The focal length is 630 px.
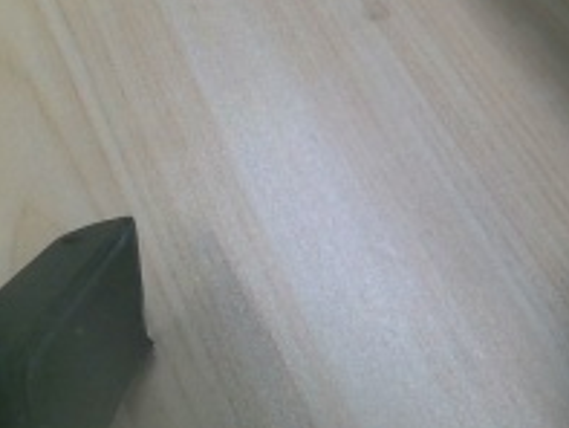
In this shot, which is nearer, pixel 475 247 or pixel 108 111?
pixel 475 247

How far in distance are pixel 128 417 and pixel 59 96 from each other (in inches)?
2.70

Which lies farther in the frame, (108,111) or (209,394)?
(108,111)

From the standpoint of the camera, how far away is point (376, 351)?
101 millimetres

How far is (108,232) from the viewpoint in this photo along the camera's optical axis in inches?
3.40

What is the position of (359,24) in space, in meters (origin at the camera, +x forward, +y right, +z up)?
(0.136, 0.017, 0.041)

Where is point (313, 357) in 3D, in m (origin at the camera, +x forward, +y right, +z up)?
(0.101, 0.005, -0.023)

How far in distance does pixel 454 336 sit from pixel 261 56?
0.233 feet

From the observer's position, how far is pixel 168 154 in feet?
0.403

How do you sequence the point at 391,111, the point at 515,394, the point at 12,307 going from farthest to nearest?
the point at 391,111 > the point at 515,394 > the point at 12,307

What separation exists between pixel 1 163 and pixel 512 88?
0.336ft

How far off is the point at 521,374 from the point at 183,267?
2.32 inches

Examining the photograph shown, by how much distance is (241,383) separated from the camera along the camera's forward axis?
100 millimetres

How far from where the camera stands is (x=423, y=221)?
11.2 cm

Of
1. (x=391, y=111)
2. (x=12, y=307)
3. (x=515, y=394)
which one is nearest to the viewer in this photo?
(x=12, y=307)

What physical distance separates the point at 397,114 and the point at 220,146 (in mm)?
35

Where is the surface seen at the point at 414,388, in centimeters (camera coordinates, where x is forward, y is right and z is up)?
(9.7, 2.1, -2.7)

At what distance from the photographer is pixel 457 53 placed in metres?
0.130

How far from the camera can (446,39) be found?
0.133 metres

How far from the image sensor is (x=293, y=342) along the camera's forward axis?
102 millimetres

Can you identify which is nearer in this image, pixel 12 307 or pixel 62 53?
pixel 12 307

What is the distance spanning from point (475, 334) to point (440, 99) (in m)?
0.049

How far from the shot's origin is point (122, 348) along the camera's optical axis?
8.4 centimetres
